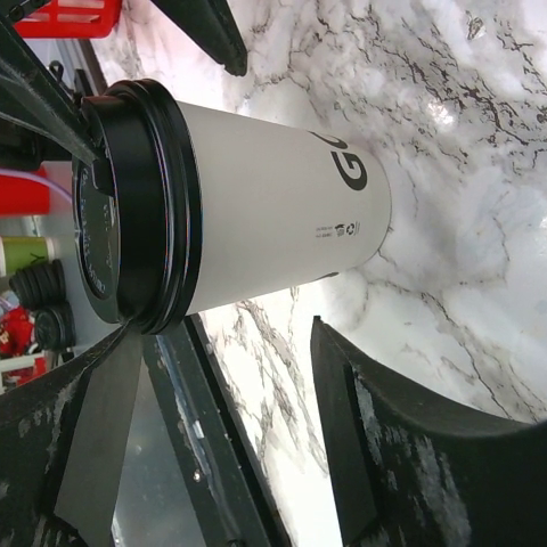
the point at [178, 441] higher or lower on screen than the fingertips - lower
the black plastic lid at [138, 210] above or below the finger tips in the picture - above
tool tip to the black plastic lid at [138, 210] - 5.0 cm
